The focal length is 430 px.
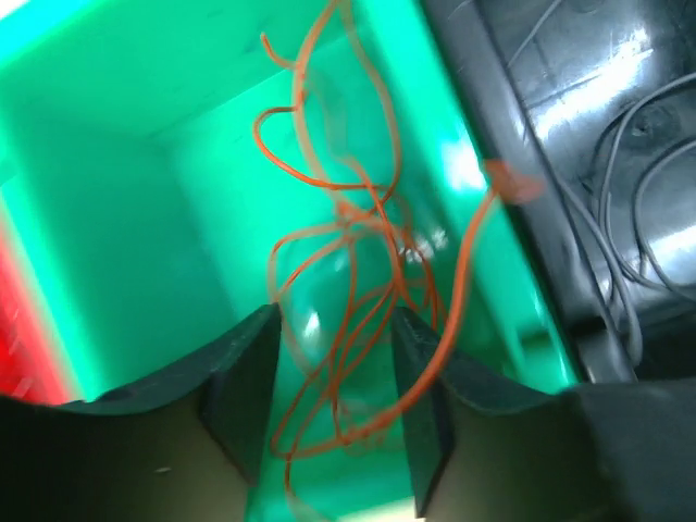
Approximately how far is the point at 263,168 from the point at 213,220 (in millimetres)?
32

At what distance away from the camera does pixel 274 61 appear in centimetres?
16.6

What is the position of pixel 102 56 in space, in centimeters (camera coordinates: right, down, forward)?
(-7.5, -6.3, 12.6)

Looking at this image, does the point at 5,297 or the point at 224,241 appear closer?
the point at 224,241

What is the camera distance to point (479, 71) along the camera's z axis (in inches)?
6.01

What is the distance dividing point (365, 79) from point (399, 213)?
0.054m

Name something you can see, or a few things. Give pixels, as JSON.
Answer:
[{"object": "green bin", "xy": [131, 216]}]

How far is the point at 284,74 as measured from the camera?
0.173 m

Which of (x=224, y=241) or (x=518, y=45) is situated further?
(x=224, y=241)

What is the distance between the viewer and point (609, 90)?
15.0 cm

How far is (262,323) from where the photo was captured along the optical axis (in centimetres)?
12.5

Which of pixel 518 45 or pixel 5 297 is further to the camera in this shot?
pixel 5 297

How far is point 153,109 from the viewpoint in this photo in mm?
161

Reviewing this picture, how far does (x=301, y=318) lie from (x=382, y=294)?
3.6cm

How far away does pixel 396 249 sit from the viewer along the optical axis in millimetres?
170

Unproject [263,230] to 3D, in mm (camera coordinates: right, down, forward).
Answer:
(-37, -16, 181)

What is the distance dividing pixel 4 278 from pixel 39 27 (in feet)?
0.495

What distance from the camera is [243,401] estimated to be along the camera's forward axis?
0.102 metres
